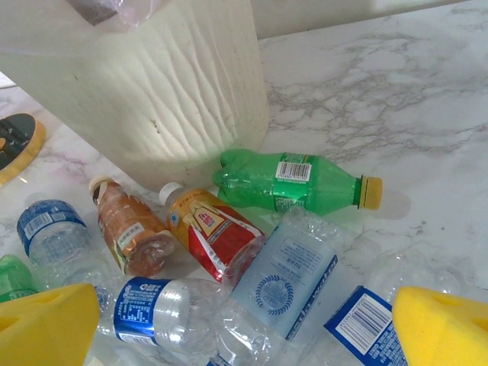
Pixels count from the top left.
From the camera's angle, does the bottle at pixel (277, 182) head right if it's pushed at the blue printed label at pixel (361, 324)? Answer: yes
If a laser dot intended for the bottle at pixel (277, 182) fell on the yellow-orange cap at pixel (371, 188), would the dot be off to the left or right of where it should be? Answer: right
